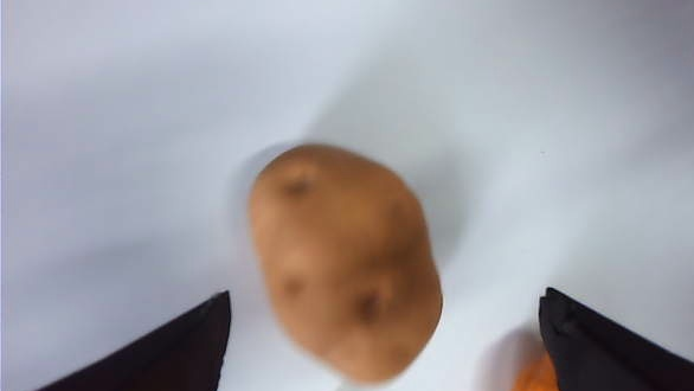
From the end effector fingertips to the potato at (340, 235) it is 2.1 in.
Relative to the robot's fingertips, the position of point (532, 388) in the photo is lower.
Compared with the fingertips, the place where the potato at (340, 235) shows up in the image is higher.
